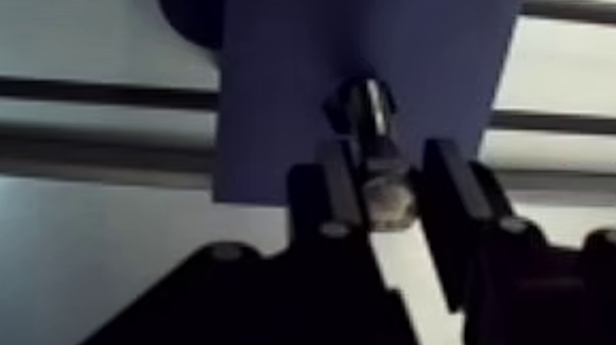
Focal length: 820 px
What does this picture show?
A black two-jaw gripper is positioned around a shiny, metallic-looking piece in front of a flat bluish-purple panel, with dark horizontal bars and a pale background behind it.
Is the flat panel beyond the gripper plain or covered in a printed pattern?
The panel looks plain, with no printed pattern.
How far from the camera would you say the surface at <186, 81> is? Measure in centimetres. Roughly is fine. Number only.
29
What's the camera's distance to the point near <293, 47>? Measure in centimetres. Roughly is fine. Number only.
20
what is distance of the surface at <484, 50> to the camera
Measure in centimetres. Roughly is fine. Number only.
21
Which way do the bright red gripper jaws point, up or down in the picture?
The jaws point up, but they are black rather than bright red.
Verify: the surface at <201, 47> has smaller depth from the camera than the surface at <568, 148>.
Yes.
